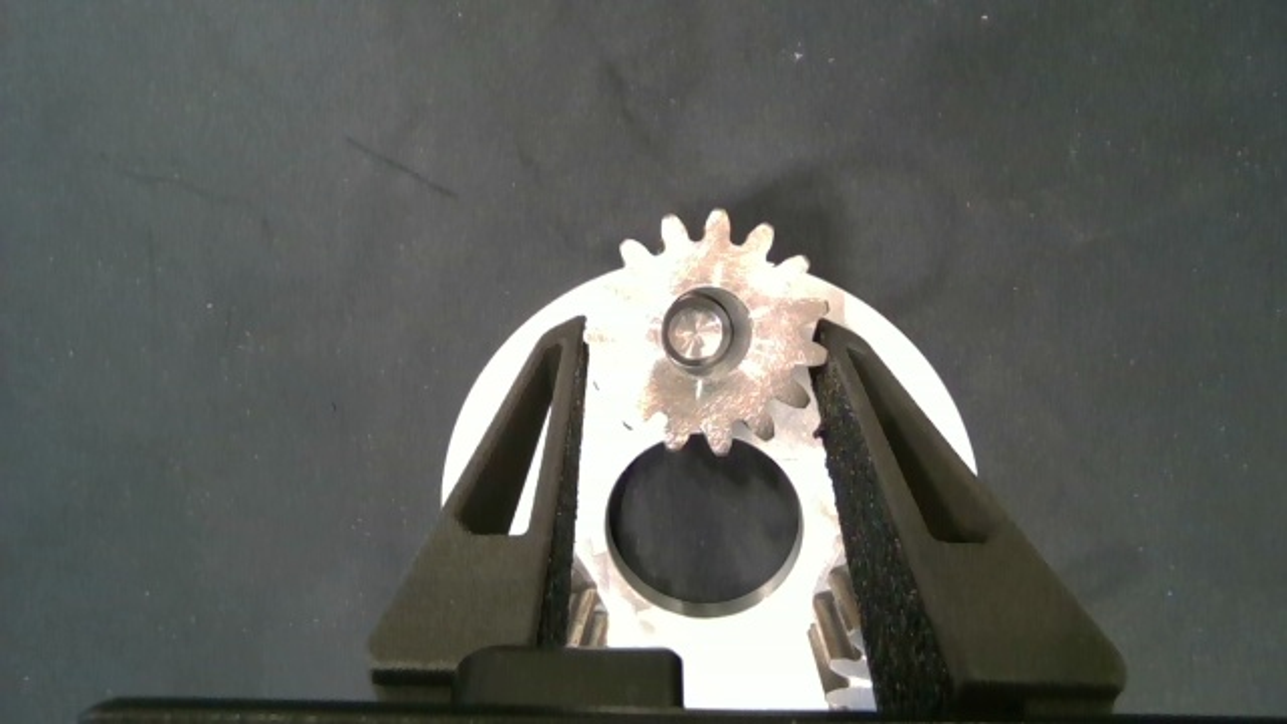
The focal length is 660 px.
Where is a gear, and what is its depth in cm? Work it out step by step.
Pixel: (704, 334)
Edges: (632, 391), (801, 258)
Span in the image = √((801 − 632)² + (391 − 258)²) = 215 px
Actual span ≈ 3.8 cm
Distance = focal length × actual span / span in the image = 660 × 3.8 / 215 = 11.7 cm
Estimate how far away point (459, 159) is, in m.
0.165
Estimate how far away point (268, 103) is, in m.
0.166
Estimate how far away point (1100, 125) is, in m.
0.155
